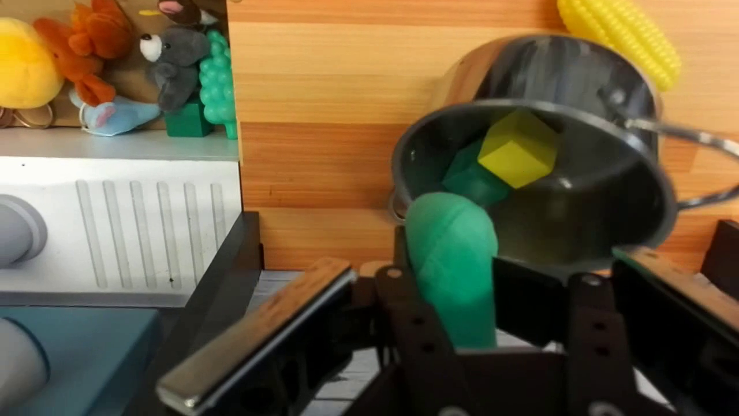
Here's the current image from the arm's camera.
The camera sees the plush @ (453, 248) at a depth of 14cm.
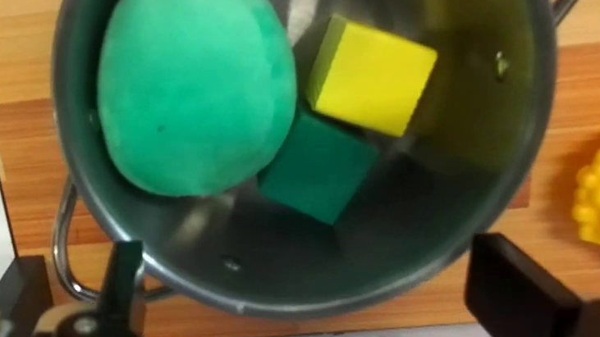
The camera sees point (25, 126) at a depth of 22cm.
